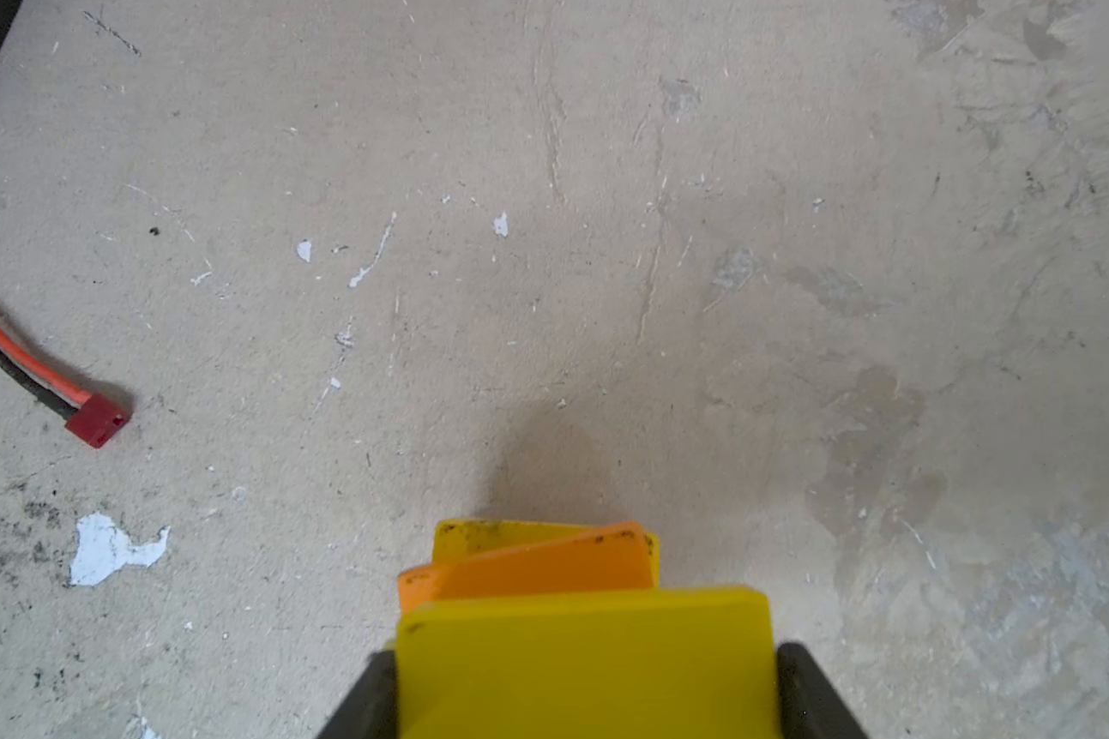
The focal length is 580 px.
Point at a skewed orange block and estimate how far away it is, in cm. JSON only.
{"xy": [605, 559], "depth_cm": 13.2}
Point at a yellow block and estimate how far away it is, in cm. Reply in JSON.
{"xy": [587, 712], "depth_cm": 8.7}
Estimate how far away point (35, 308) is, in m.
0.202
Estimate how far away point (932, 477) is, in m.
0.199
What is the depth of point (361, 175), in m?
0.217
